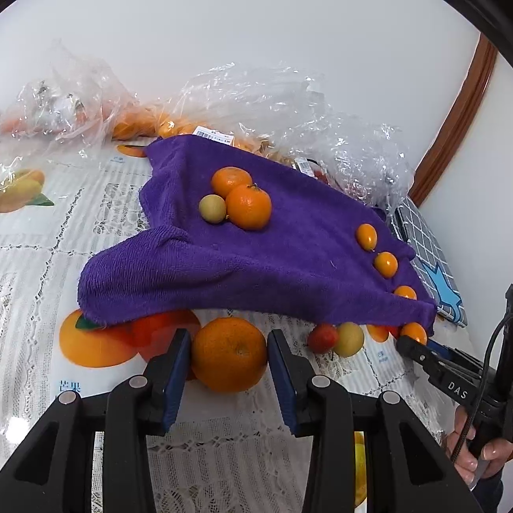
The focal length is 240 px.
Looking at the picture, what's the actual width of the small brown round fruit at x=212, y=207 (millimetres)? roughly 23 millimetres
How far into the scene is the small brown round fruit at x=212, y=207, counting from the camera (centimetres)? roughly 19.7 centimetres
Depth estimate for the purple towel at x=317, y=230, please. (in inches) roughly 11.0 inches
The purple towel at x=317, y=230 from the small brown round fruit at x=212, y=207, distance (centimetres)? roughly 14.7 centimetres
